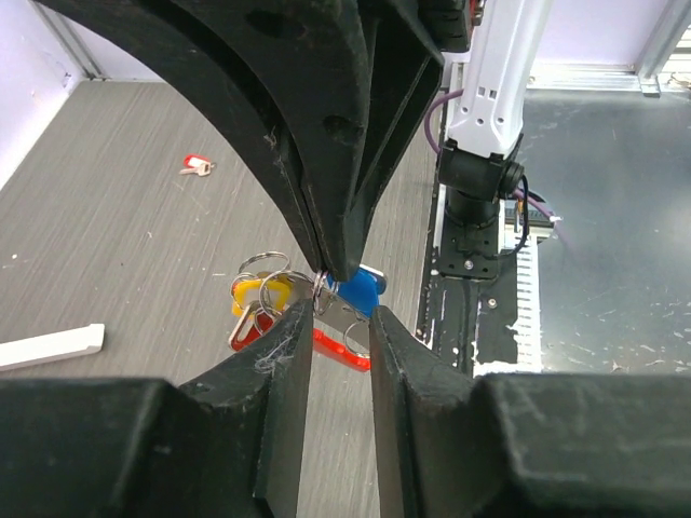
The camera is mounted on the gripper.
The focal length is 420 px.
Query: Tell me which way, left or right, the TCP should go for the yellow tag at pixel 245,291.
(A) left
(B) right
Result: A
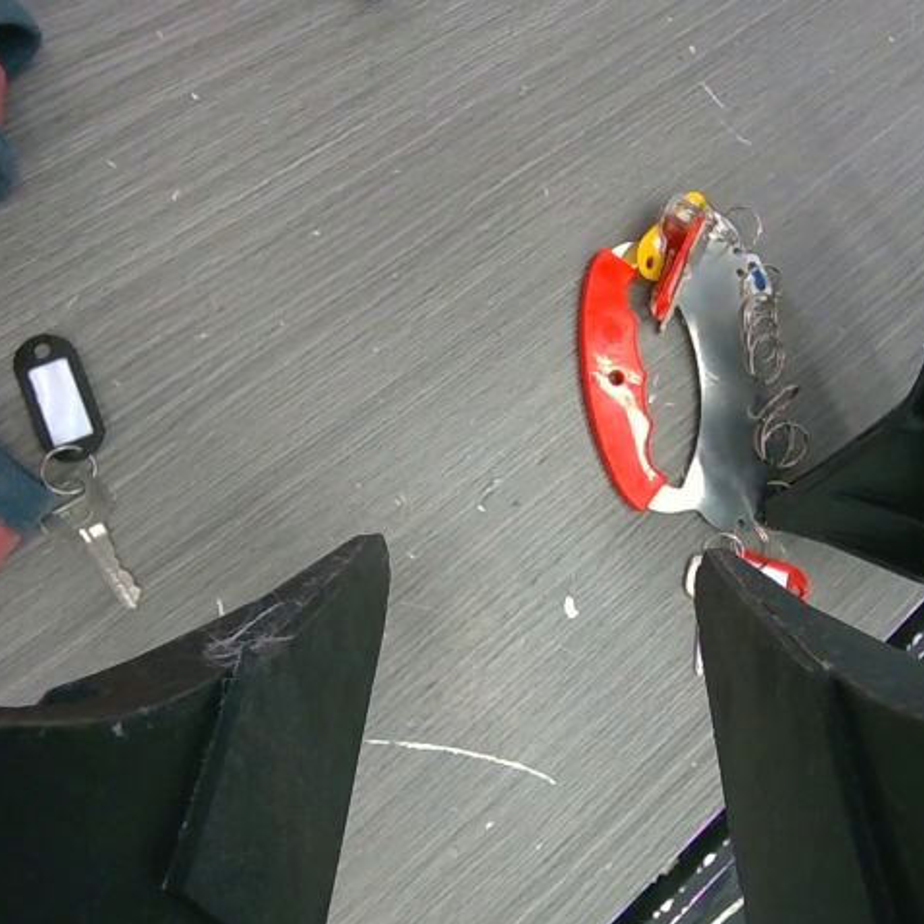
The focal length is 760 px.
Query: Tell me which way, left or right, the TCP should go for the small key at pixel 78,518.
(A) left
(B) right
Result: A
